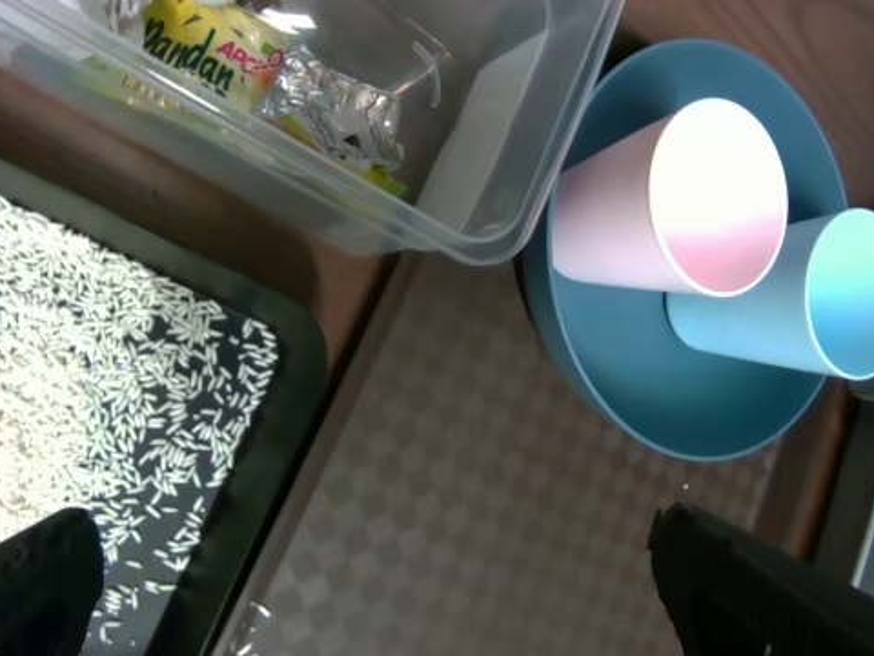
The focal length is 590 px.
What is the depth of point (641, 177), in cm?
22.7
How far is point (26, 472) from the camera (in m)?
0.219
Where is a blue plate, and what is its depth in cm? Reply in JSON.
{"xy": [705, 407], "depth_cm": 31.6}
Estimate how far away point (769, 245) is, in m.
0.244
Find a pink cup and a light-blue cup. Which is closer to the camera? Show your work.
Pink cup: at (649, 245), depth ~ 23.2 cm
Light-blue cup: at (843, 317), depth ~ 28.8 cm
Comparison: 23.2 < 28.8
Closer: pink cup
